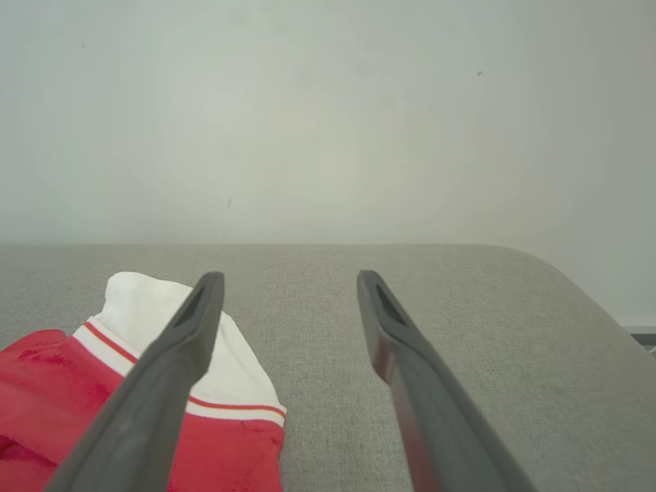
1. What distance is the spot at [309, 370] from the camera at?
Close to 26.4 cm.
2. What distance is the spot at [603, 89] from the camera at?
Close to 46.5 cm.
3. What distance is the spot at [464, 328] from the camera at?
Close to 31.8 cm.
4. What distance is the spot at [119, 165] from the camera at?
Close to 51.3 cm.
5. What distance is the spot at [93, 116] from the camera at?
Close to 47.0 cm.
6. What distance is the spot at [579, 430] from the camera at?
Close to 23.9 cm.
